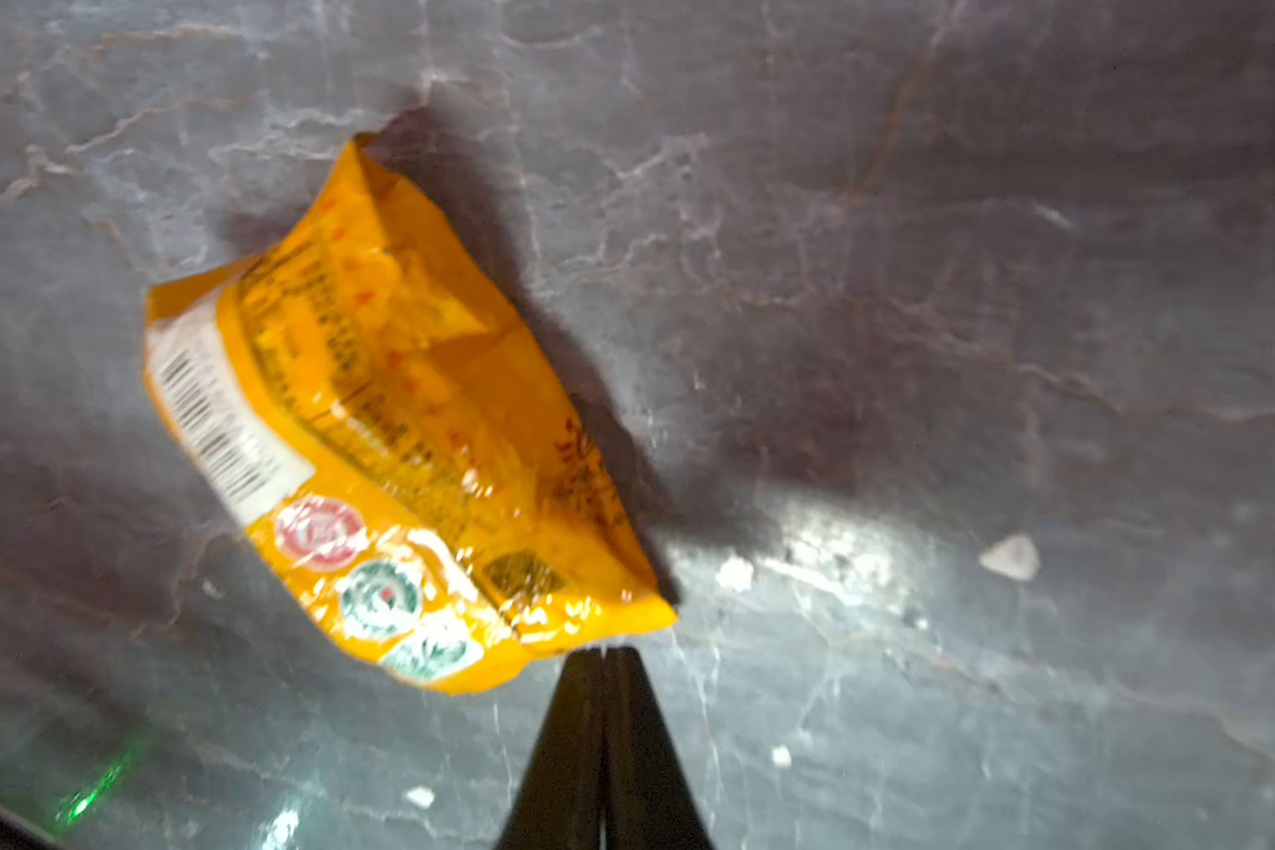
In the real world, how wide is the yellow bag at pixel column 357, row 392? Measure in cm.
The real-world width of the yellow bag at pixel column 357, row 392 is close to 8 cm.
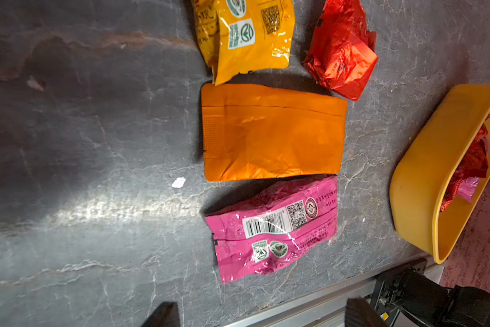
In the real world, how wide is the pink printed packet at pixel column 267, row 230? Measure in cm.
The real-world width of the pink printed packet at pixel column 267, row 230 is close to 6 cm.
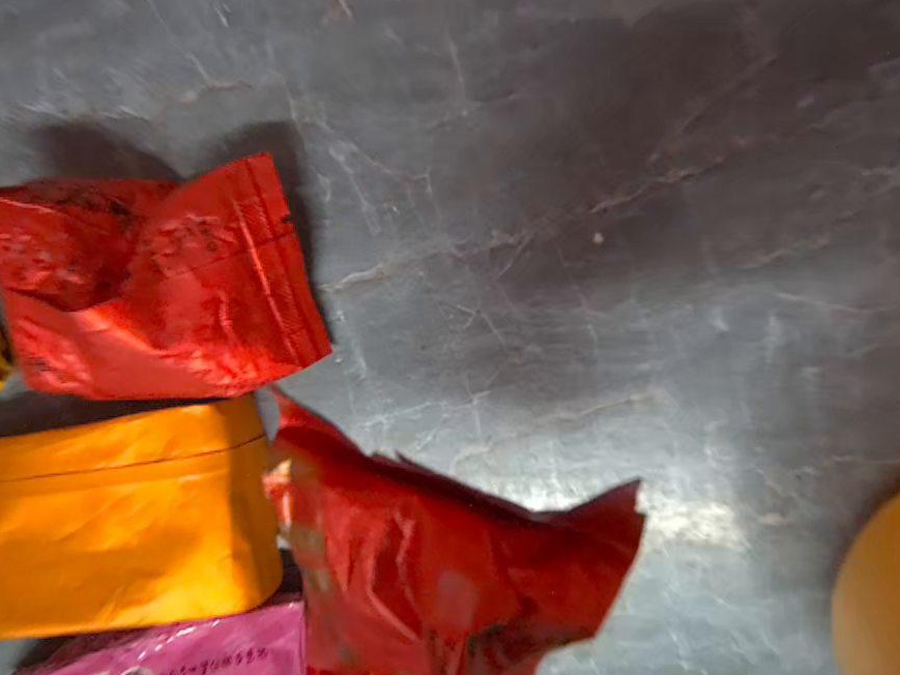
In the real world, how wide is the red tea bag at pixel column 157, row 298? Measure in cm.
The real-world width of the red tea bag at pixel column 157, row 298 is close to 7 cm.
